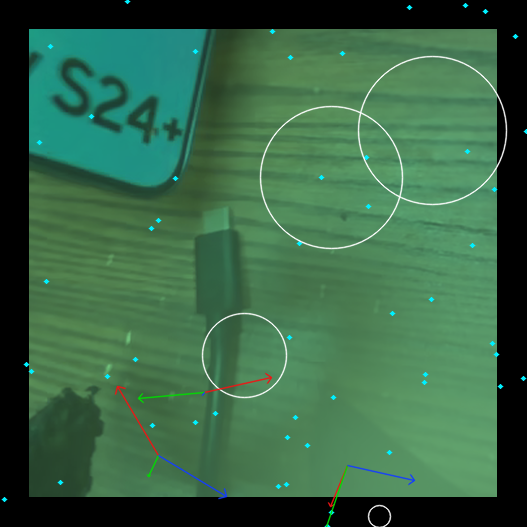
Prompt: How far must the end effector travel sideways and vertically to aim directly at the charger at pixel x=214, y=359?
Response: right by 0.1 centimeters and up by 0.4 centimeters

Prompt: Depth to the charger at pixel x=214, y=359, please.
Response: 10.7 centimeters

